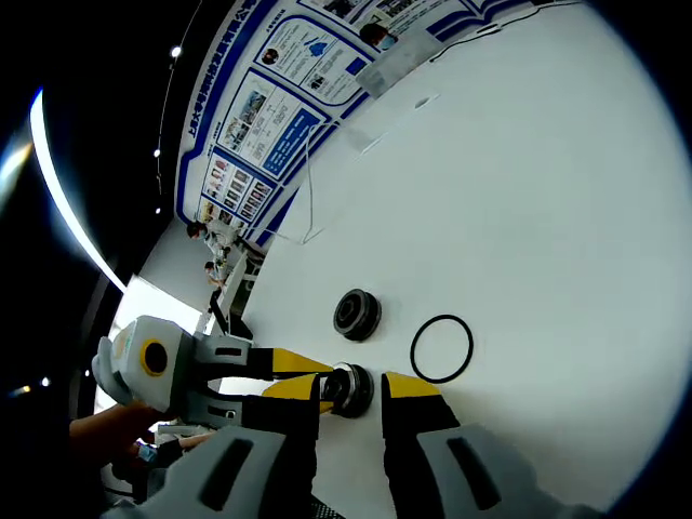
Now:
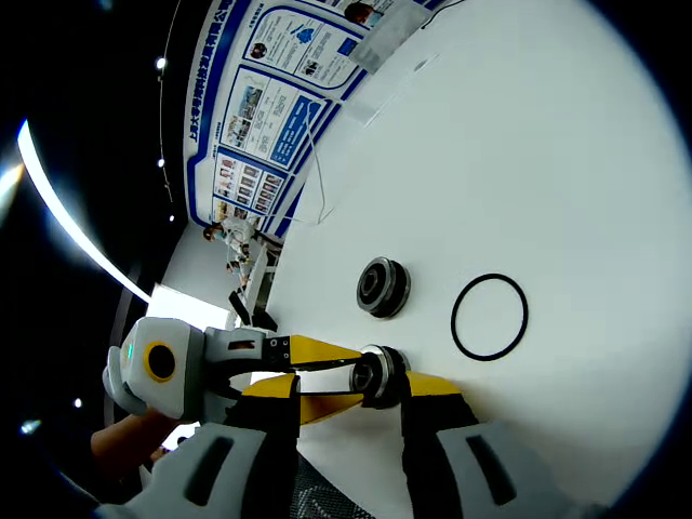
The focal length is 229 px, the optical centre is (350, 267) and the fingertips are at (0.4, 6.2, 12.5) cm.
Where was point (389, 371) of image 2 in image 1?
[355, 385]
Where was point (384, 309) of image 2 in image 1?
[356, 334]
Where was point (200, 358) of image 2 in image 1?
[188, 358]
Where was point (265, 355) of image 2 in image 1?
[249, 362]
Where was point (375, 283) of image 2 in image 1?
[351, 311]
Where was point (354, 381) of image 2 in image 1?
[325, 391]
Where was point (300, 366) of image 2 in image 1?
[279, 374]
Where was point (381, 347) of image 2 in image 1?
[350, 365]
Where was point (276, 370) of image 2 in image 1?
[256, 376]
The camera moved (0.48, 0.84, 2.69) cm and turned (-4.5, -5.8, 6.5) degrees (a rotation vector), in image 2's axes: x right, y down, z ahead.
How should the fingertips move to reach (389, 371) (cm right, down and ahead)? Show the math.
Match in image 1: (355, 385)
Lens distortion: small
With the camera's turn undone = (355, 385) rotated by (4.5, 5.8, -6.5) degrees = (390, 362)
Shift in y = 362 - 371 = -9 px, too small to triangulate
Depth ≈ 12.1 cm
Right of the camera ≈ 2.2 cm
Down from the camera ≈ 5.9 cm
From the fingertips = (right, down, depth) - fingertips = (2.2, 5.9, 12.1) - (0.4, 6.2, 12.5) = (1.8, -0.3, -0.4) cm
Is that point where the fingertips would close? yes
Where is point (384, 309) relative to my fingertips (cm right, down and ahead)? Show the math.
Match in image 1: (356, 334)
Lens distortion: small
With the camera's turn undone = (356, 334) rotated by (4.5, 5.8, -6.5) degrees = (385, 313)
Shift in y = 313 - 309 = 4 px, too small to triangulate
Depth ≈ 15.7 cm
Right of the camera = (x - centre x) × depth / focal length = (384 - 350) × 15.7 / 229 = 2.3 cm
Down from the camera = (y - centre y) × depth / focal length = (309 - 267) × 15.7 / 229 = 2.9 cm
From the fingertips = (right, down, depth) - fingertips = (2.3, 2.9, 15.7) - (0.4, 6.2, 12.5) = (1.9, -3.3, 3.2) cm
Is that point where the fingertips would close? no
